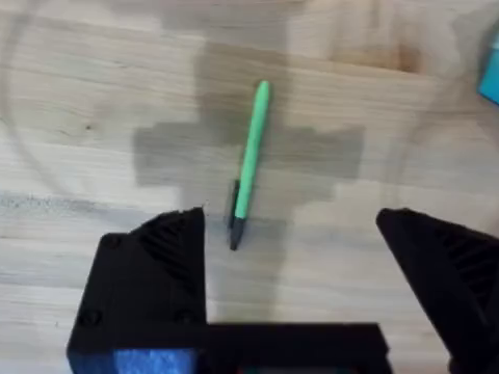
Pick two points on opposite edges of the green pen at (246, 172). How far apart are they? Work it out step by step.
Real span ≈ 14.4 cm
Edge pixels: (231, 248), (265, 81)
Span in the image = √((265 − 231)² + (248 − 81)²) = 170 px
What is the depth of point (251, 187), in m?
0.317
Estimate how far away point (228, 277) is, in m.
0.355
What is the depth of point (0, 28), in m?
0.268
